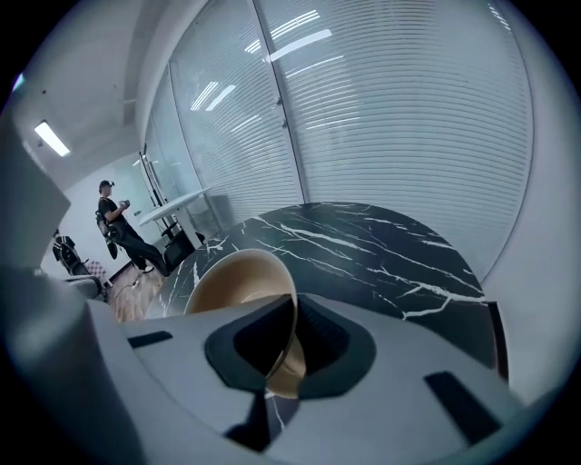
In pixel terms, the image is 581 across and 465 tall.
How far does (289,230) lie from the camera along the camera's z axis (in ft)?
1.441

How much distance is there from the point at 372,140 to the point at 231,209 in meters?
1.081

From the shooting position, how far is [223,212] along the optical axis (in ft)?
3.856

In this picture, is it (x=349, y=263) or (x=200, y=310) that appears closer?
(x=200, y=310)

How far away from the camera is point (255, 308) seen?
78 millimetres

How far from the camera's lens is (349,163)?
0.494 metres

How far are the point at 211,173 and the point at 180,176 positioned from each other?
0.816 metres

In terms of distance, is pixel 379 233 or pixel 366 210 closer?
pixel 379 233

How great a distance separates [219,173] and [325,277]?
3.488 feet

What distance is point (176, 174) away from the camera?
1388mm

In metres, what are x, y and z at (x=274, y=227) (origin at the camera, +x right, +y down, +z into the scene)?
(-0.066, 0.000, 0.477)

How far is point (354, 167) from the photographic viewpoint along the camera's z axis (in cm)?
49.2

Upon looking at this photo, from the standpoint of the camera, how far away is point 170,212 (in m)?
0.788

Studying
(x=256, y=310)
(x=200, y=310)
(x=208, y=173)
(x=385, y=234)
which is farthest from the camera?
(x=208, y=173)

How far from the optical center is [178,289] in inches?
11.38

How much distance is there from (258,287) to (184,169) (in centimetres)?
170.7

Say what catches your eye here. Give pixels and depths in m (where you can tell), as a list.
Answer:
- table (382, 244): 0.281 m
- person (115, 227)

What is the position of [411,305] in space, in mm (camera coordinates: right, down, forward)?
(179, 119, 151)
